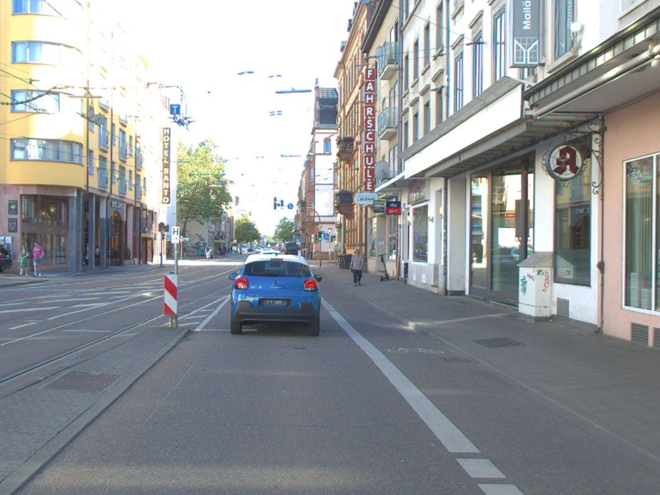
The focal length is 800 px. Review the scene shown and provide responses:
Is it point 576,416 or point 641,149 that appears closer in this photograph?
point 576,416

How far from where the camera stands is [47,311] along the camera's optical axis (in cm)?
2011

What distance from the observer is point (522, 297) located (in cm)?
1717

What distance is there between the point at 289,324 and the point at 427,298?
10784 millimetres

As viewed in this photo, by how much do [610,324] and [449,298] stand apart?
10.8 meters

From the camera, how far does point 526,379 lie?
9.96 metres

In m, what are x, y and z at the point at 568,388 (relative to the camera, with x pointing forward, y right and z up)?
(9.12, 2.67, -1.51)

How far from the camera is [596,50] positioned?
10.0 m

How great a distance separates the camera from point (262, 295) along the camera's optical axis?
1429 centimetres

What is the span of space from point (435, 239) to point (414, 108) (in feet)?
22.4

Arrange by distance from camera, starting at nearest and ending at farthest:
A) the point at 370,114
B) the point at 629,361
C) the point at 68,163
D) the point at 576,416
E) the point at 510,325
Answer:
the point at 576,416
the point at 629,361
the point at 510,325
the point at 370,114
the point at 68,163

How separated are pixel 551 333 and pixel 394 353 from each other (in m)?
3.33

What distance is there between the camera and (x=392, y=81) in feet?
130

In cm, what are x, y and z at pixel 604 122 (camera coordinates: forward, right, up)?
(1374, 462, 201)

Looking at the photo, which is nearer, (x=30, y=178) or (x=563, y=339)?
(x=563, y=339)

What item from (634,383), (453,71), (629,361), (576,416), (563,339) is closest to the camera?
(576,416)

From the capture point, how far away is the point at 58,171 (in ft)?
154

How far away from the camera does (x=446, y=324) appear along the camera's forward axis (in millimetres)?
16701

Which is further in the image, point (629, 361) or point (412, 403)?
point (629, 361)

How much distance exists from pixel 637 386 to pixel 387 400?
2.85m

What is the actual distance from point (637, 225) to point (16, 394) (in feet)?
31.5

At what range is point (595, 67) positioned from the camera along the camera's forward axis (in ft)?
33.7

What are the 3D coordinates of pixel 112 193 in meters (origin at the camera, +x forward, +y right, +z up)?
(59.11, -16.19, 3.83)
